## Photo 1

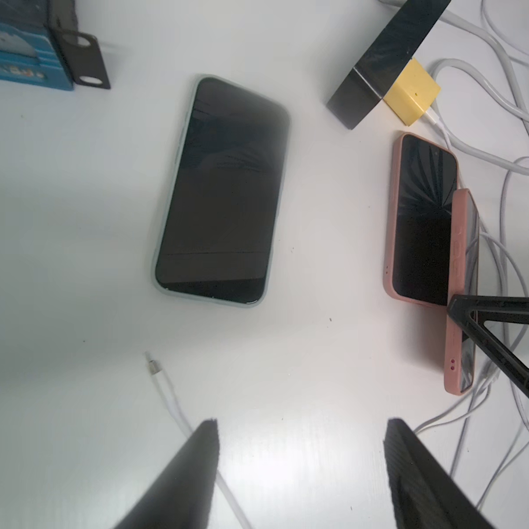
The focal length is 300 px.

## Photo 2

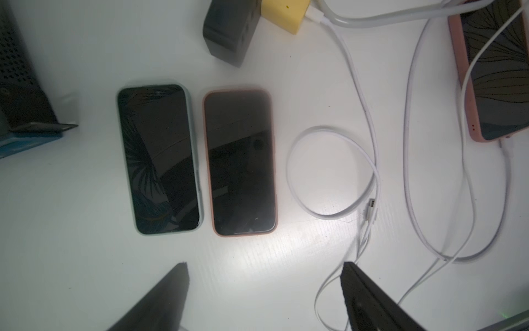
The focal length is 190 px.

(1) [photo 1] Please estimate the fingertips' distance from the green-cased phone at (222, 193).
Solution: about 151 millimeters
